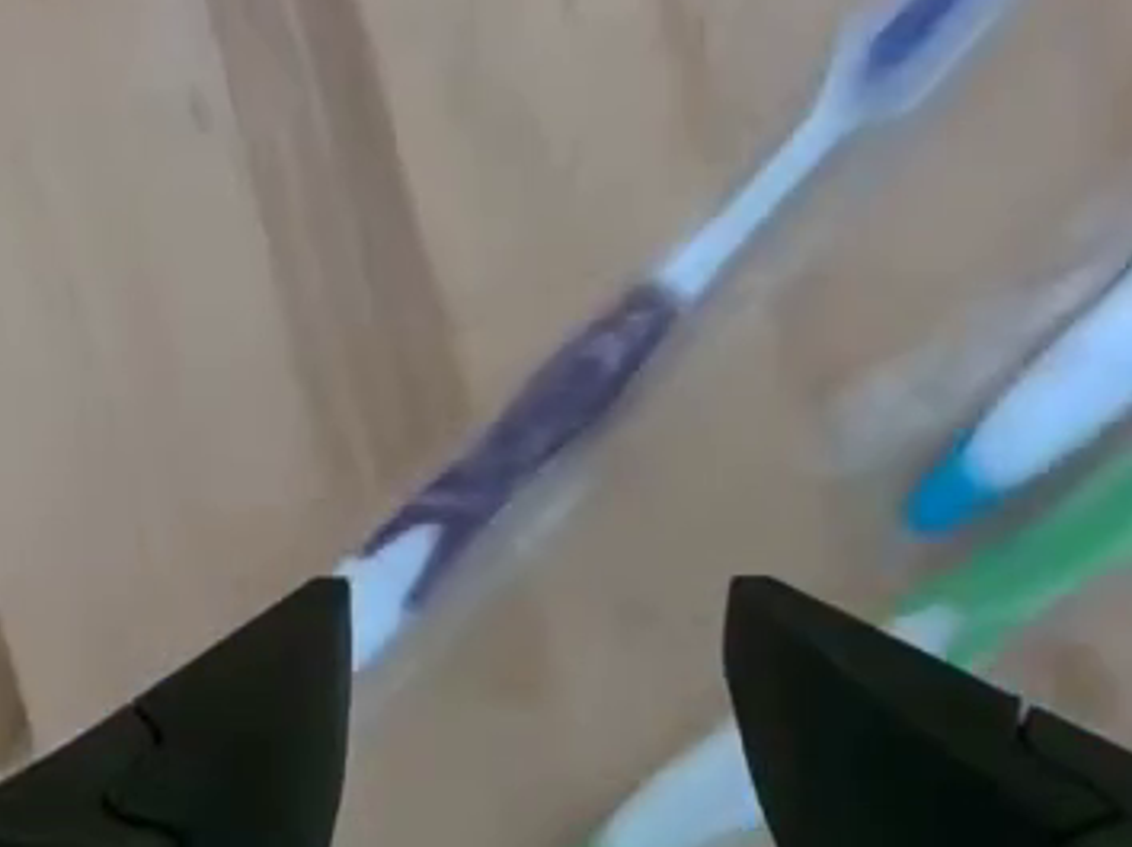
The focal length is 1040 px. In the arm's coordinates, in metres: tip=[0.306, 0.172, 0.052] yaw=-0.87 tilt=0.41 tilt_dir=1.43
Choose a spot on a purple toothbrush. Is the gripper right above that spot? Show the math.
Purple toothbrush: pixel (644, 340)
Going straight down, the gripper lands at: (605, 540)
Error right in the picture ≈ 0.005 m
Error up in the picture ≈ 0.031 m
Picture right, in the arm's axes = (cos(yaw), sin(yaw)) = (cos(-0.87), sin(-0.87)) = (0.645, -0.764)
Picture up, in the arm's axes = (-sin(yaw), cos(yaw)) = (0.764, 0.645)
Move = error right · picture right + error up · picture up = 0.005 · (0.645, -0.764) + 0.031 · (0.764, 0.645) = (0.027, 0.016) m
New position = tip + move = (0.306, 0.172) + (0.027, 0.016) = (0.333, 0.188) m
Length of the move = √(0.027² + 0.016²) = 0.031 m
Lined up (within 0.02 m)? 0.031 ≥ 0.02, so no
